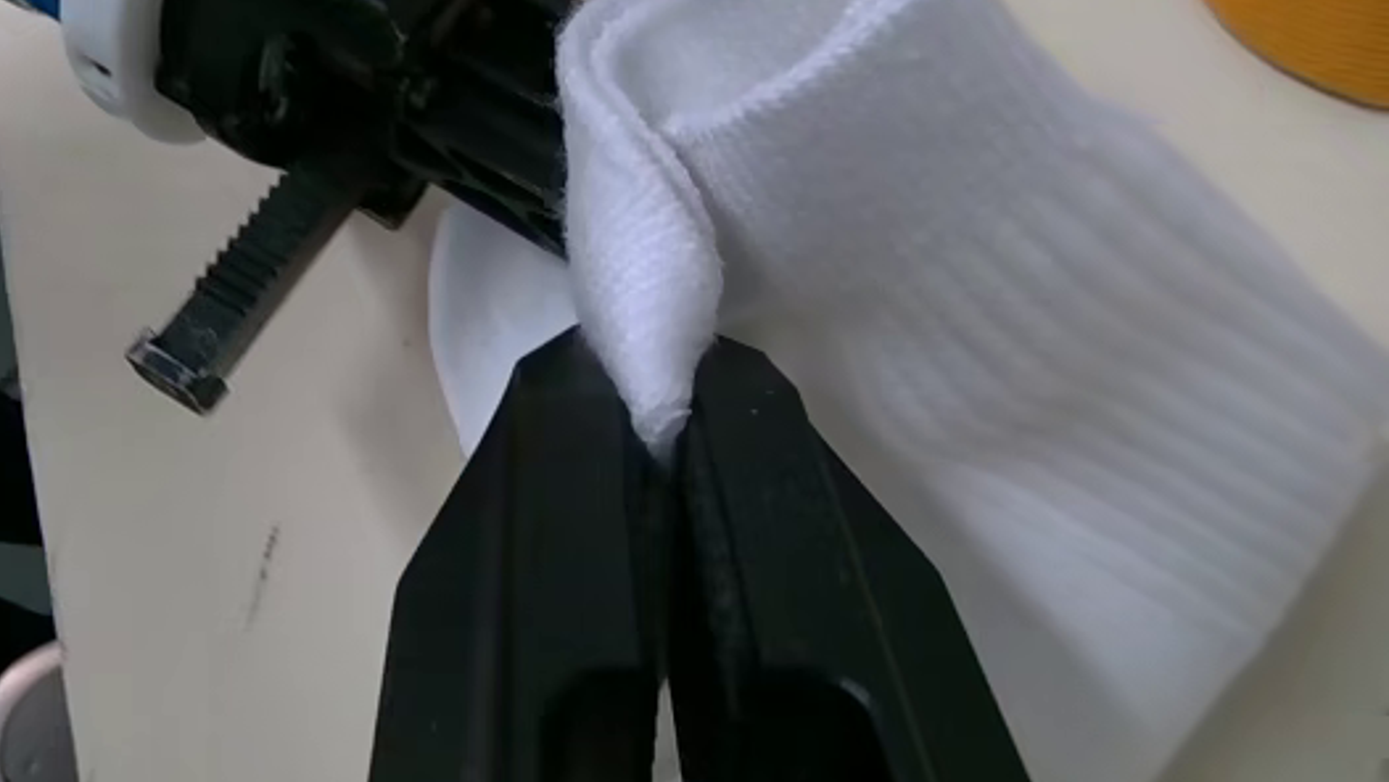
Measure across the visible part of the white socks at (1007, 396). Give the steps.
Actual size: about 8.9 cm
Opposite edges: (562, 92), (1295, 593)
Size in the image = sqrt((1295 - 562)^2 + (593 - 92)^2) = 888 px
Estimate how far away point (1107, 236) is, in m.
0.09
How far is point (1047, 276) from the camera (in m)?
0.09
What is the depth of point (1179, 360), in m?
0.10
